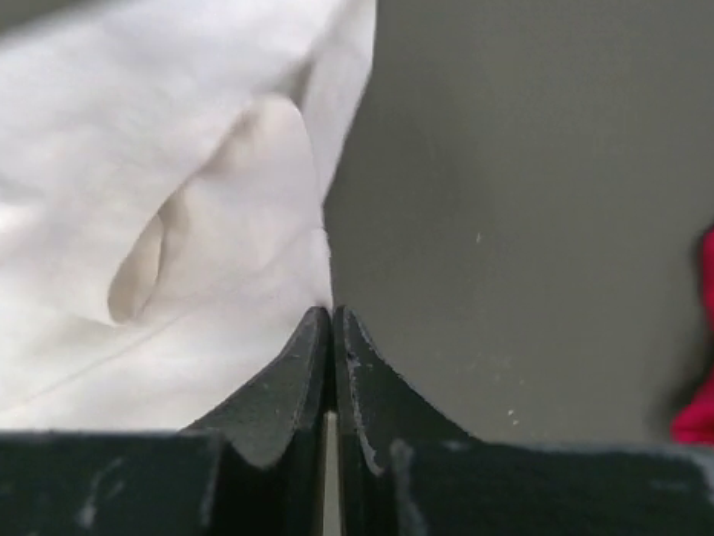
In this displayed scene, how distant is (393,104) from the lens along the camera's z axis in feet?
0.98

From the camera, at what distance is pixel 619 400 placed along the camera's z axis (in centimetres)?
30.0

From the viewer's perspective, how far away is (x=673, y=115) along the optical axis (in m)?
0.31

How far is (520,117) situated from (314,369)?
240 millimetres

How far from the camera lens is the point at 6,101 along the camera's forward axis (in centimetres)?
25.5

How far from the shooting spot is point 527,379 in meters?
0.30

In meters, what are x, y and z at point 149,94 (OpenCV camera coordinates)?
(-0.090, -0.075, 0.254)

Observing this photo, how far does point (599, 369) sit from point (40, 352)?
10.10 inches

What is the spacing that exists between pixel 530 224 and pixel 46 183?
0.22 m

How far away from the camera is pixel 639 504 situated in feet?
0.11

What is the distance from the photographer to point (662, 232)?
306 millimetres

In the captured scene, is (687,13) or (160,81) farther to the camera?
(687,13)

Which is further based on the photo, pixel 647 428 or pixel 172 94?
pixel 647 428

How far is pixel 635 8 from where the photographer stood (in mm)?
310

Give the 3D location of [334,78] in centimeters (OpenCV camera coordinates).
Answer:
(-1.1, -9.0, 28.2)

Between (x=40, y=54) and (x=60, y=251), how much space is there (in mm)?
98

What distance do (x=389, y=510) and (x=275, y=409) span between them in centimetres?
4.9

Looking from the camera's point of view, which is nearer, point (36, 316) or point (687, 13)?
point (36, 316)

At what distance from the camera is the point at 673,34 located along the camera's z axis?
31.1 centimetres

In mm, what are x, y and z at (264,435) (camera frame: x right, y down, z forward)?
(-11, 21, 75)

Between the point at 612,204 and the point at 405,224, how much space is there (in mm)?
107
